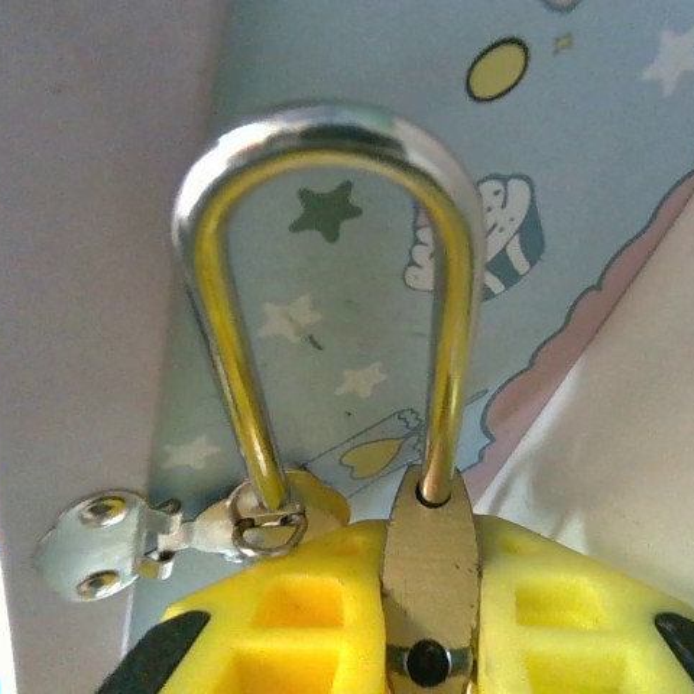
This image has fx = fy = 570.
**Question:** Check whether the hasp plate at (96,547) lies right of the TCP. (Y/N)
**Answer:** N.

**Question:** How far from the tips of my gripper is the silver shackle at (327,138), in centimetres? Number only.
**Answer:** 7

